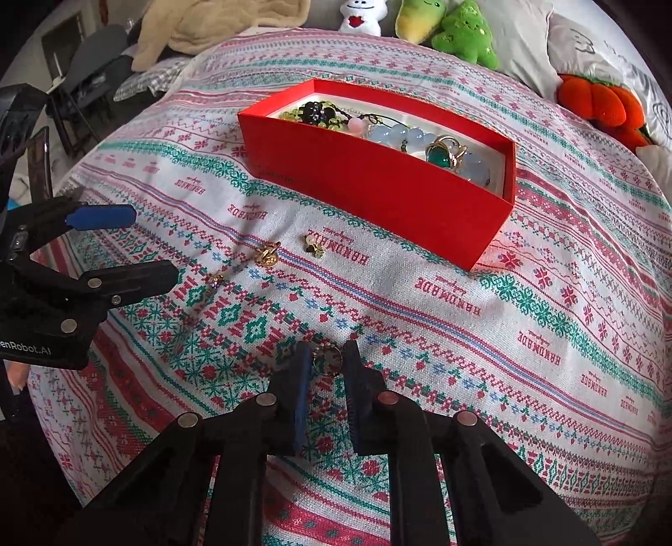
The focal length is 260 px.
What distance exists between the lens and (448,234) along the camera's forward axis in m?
0.132

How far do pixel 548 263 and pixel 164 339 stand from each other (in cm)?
26.1

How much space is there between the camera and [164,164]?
0.193m

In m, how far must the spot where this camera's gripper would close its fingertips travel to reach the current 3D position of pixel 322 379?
0.015

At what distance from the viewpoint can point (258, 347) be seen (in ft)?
0.398

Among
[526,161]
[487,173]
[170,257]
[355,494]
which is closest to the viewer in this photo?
[355,494]

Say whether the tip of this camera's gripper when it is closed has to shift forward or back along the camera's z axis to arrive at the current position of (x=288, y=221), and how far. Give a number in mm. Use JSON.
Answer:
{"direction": "forward", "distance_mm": 31}

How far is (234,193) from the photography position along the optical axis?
18.0cm

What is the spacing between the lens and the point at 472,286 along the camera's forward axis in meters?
0.132

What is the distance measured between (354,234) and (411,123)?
108 mm

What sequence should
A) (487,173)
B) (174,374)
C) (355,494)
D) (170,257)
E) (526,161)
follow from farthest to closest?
(526,161) > (170,257) > (487,173) > (174,374) > (355,494)

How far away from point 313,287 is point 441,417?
94mm

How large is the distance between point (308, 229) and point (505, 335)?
13.4 centimetres

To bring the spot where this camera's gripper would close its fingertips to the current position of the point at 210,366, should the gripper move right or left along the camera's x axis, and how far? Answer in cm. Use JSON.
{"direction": "left", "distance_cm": 5.9}

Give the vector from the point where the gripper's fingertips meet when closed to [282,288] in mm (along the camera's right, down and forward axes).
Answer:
(-26, -34, 11)

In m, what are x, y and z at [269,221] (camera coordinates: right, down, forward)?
(-0.039, -0.041, 0.162)

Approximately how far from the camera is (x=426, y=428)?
0.203 feet

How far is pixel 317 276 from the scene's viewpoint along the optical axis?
0.146 metres

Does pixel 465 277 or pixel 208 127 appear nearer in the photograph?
pixel 465 277

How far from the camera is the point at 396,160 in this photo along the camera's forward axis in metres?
0.115

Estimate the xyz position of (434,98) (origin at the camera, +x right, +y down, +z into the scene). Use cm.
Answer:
(13.1, -22.8, 23.7)

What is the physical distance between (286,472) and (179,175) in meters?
0.237

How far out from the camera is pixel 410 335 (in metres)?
0.125

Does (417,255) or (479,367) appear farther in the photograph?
(417,255)

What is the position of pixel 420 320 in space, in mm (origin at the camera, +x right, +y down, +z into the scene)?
(48, 19, 128)

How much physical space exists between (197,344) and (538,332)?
197mm

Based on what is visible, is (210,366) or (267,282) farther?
(267,282)
